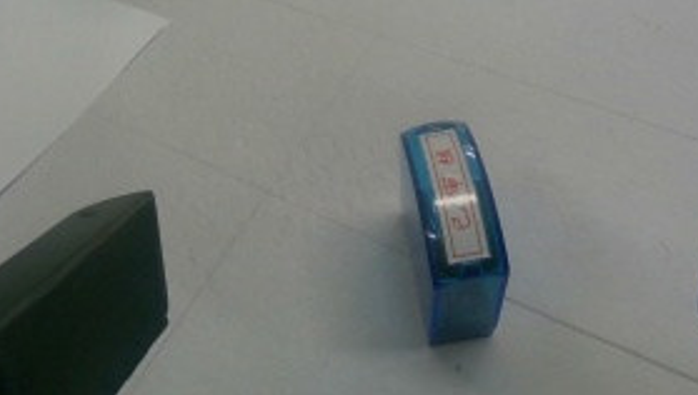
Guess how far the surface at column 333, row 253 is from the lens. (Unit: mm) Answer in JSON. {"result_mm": 195}
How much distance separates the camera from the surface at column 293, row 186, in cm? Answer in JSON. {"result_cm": 21.0}
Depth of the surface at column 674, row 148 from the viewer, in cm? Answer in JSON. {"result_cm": 20.1}
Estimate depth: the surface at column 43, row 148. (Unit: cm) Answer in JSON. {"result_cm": 23.2}
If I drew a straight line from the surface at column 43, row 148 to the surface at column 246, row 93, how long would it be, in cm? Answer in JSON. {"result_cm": 8.6}
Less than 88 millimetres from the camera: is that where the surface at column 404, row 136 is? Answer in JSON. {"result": false}
